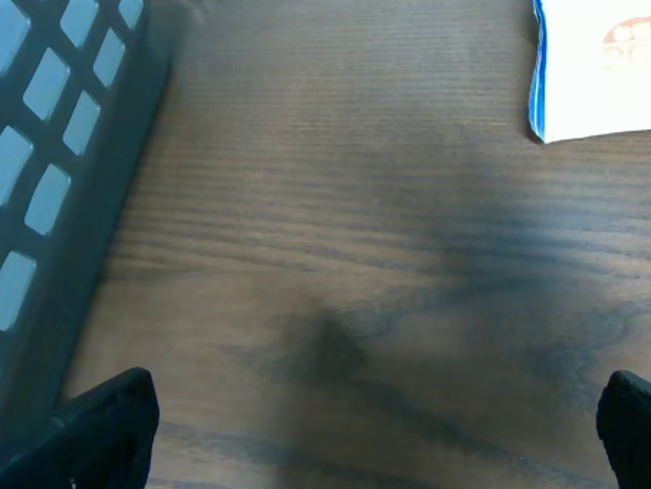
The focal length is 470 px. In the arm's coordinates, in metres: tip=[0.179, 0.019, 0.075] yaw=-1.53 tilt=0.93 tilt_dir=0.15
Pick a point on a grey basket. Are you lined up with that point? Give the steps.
Grey basket: pixel (40, 66)
Where the gripper would land if it went straight down: (401, 427)
Gap right in the image ~ -0.120 m
Gap up in the image ~ 0.110 m
Image right, in the arm's axes = (cos(yaw), sin(yaw)) = (cos(-1.53), sin(-1.53)) = (0.041, -0.999)
Image up, in the arm's axes = (-sin(yaw), cos(yaw)) = (0.999, 0.041)
Move = gap right * image right + gap up * image up = -0.120 * (0.041, -0.999) + 0.110 * (0.999, 0.041) = (0.105, 0.124) m
Target = tip + move = (0.179, 0.019) + (0.105, 0.124) = (0.284, 0.143) m
Length of the move = sqrt(0.105**2 + 0.124**2) = 0.162 m
Lined up (within 0.02 m)? 0.162 >= 0.02, so no
